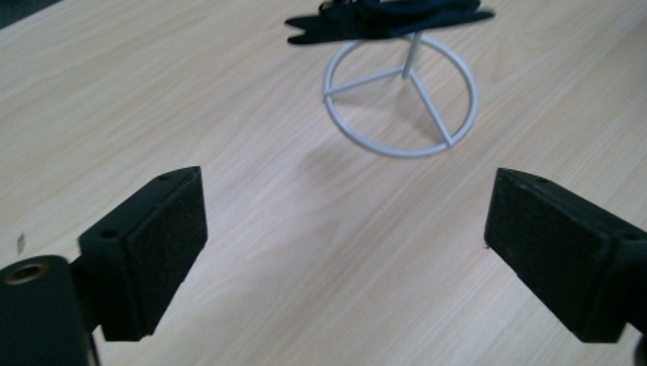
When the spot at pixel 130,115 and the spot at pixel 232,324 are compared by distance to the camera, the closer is the spot at pixel 232,324.
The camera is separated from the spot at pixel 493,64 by three hundred sixteen millimetres.
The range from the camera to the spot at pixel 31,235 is two hundred forty-seven millimetres.
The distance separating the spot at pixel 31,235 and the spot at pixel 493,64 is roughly four hundred eighteen millimetres.
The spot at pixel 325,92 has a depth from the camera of two hundred ninety-six millimetres.
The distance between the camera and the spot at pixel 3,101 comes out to two hundred ninety-four millimetres.
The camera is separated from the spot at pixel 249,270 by two hundred forty millimetres.
